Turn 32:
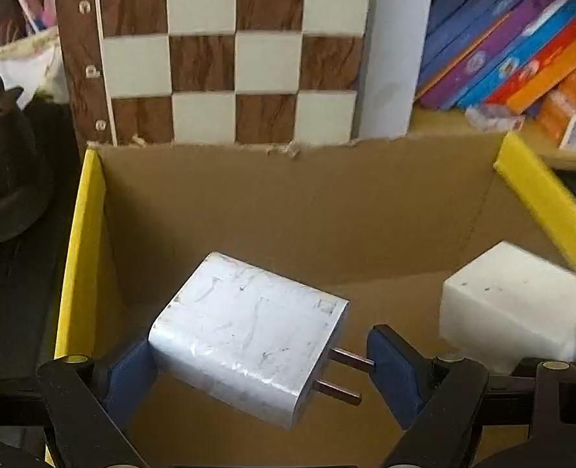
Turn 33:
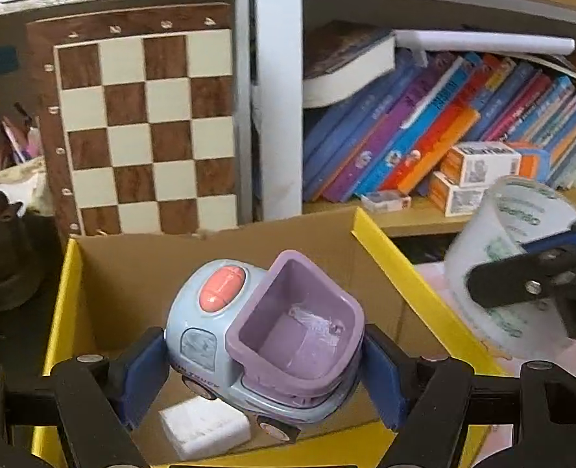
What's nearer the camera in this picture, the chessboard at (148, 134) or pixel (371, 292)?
chessboard at (148, 134)
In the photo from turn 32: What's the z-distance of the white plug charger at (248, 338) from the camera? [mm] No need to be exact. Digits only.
135
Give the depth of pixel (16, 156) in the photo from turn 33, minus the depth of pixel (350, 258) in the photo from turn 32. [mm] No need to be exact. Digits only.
287
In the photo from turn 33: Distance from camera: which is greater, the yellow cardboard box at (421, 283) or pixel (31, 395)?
yellow cardboard box at (421, 283)
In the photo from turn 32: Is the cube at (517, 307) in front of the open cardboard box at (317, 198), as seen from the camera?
Yes
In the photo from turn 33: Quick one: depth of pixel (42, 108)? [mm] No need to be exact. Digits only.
309
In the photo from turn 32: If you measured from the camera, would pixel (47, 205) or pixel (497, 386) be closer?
pixel (497, 386)
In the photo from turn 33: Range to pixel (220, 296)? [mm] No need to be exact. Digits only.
124
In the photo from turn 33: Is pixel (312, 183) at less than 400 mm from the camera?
No
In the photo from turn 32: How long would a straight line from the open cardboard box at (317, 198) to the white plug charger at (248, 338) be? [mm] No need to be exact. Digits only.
147
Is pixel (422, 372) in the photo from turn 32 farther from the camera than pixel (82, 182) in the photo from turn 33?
No
